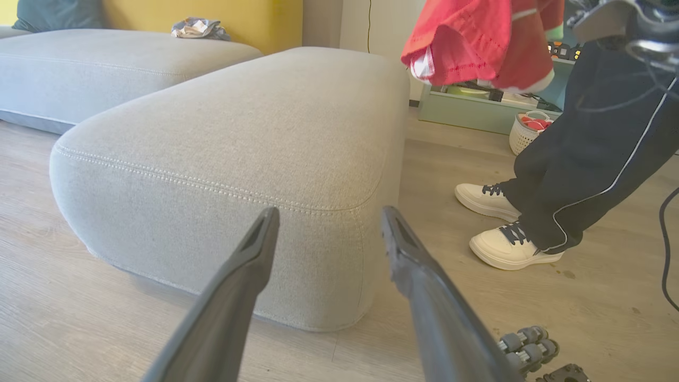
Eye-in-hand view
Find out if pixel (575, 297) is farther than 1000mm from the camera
no

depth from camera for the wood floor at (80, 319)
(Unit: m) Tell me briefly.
The wood floor at (80, 319) has a depth from the camera of 0.49m.

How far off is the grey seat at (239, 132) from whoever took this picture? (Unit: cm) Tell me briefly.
Along the camera's viewing axis, the grey seat at (239, 132) is 39cm out.

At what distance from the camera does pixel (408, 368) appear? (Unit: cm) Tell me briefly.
Pixel (408, 368) sits 47cm from the camera.

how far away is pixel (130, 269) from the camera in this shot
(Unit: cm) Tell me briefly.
In camera coordinates, pixel (130, 269) has a depth of 46cm.

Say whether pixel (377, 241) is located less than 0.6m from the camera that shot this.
yes

